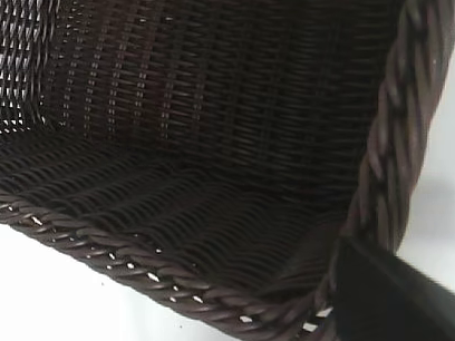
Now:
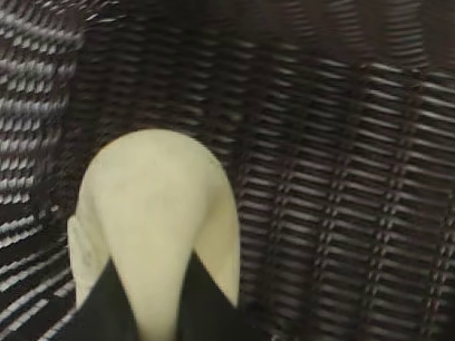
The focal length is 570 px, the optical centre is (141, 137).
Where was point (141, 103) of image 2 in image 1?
[105, 20]
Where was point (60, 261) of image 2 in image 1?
[38, 142]
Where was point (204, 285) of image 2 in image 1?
on the gripper
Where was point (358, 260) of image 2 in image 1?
[259, 112]
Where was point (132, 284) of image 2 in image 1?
moved
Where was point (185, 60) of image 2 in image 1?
out of view
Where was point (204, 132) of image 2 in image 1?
[150, 33]
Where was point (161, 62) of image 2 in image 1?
out of view
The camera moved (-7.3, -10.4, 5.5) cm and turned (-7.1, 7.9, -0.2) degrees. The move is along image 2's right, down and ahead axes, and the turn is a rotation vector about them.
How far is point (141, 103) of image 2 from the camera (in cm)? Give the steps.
Match in image 1: (105, 20)
Lens distortion: small
Without the rotation = (105, 20) rotated by (7.1, -7.9, 0.2) degrees = (23, -59)
Shift in y = -59 − 103 = -162 px
Pixels from centre = -59 − 137 = -196 px
Depth = (focal length × move down − pixels from centre × move ahead) ÷ shift = (570 × (-10.4) − (-196) × 5.5) ÷ (-162) = (-5928 − (-1078)) ÷ (-162) = -4850 ÷ (-162) = 29.9 cm
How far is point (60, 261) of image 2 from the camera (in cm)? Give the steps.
Match in image 1: (38, 142)
Lens distortion: small
Without the rotation = (38, 142) rotated by (7.1, -7.9, 0.2) degrees = (-47, 69)
Shift in y = 69 − 261 = -192 px
Pixels from centre = 69 − 137 = -68 px
Depth = (focal length × move down − pixels from centre × move ahead) ÷ shift = (570 × (-10.4) − (-68) × 5.5) ÷ (-192) = (-5928 − (-374)) ÷ (-192) = -5554 ÷ (-192) = 28.9 cm
